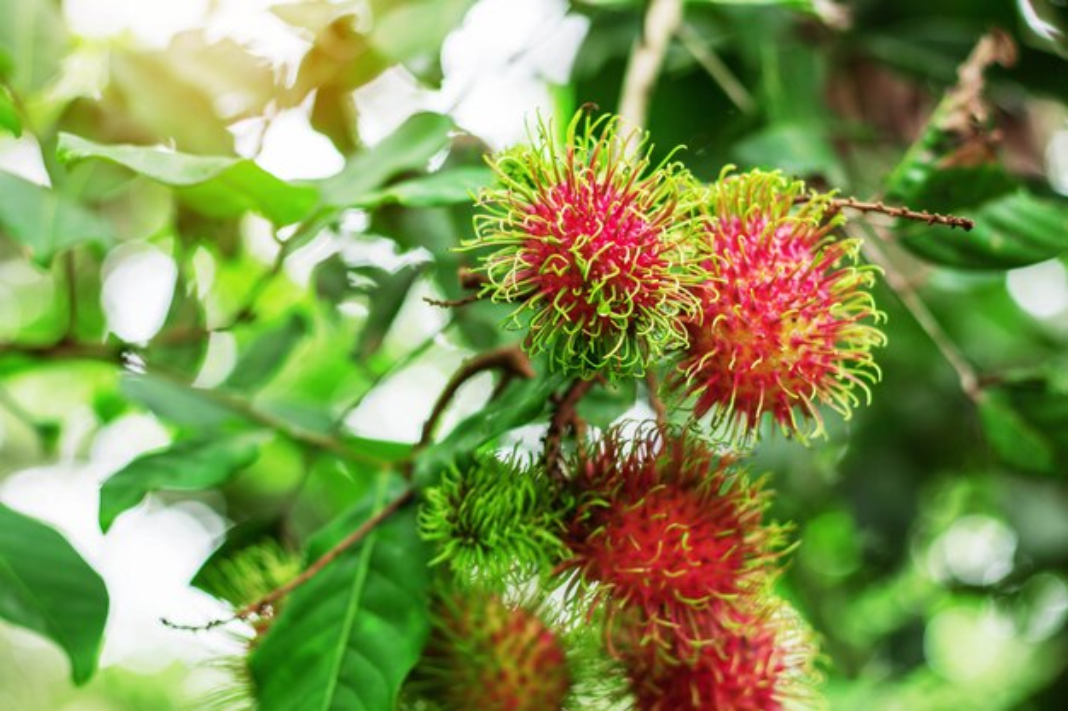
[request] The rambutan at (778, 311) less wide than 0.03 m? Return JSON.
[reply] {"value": false}
